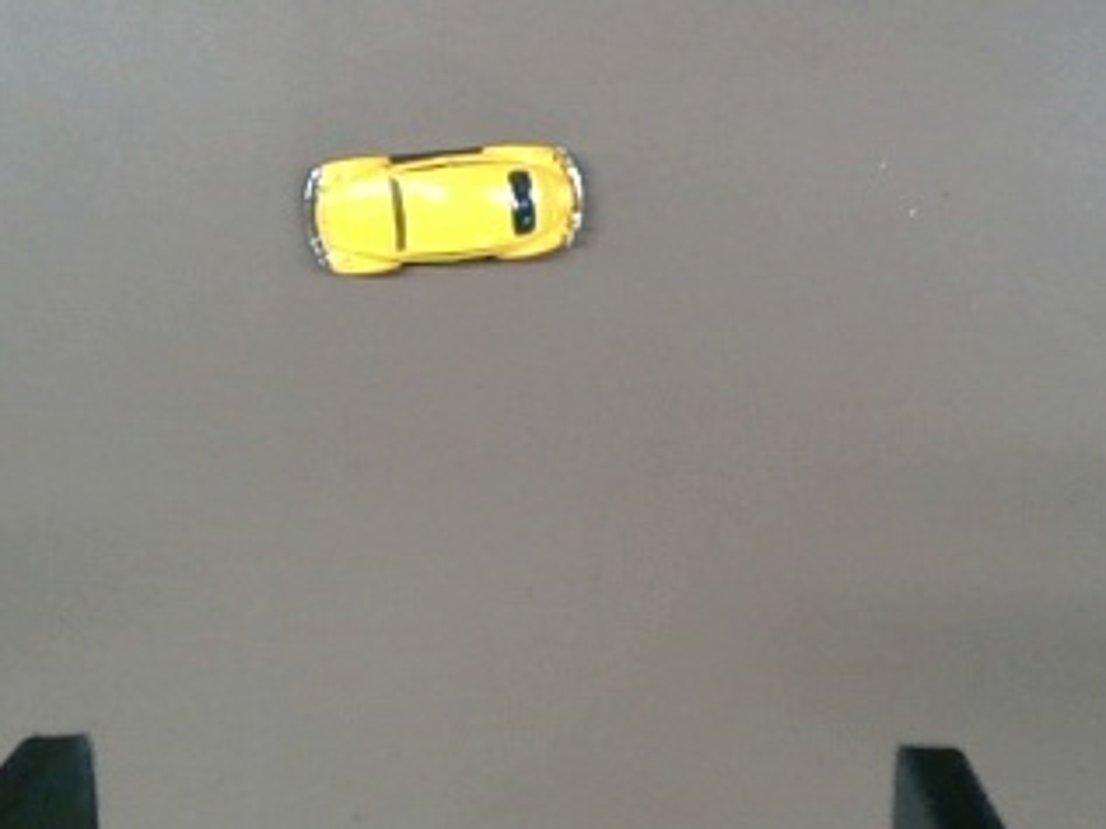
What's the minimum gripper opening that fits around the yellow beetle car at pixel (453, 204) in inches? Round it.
2 inches
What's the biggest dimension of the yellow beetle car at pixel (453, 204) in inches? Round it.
4 inches
